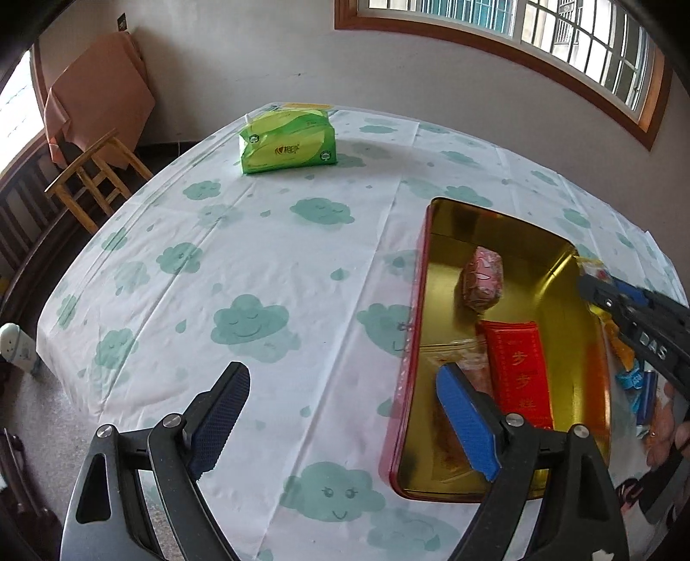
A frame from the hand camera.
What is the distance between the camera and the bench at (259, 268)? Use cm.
Around 23.9cm.
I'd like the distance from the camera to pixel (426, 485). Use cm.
Around 13.8cm.
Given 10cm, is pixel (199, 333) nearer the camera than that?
No.
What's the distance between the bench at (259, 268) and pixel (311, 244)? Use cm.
Around 5.6cm.
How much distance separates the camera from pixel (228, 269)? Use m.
Around 0.238m.
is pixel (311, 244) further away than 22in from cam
No.
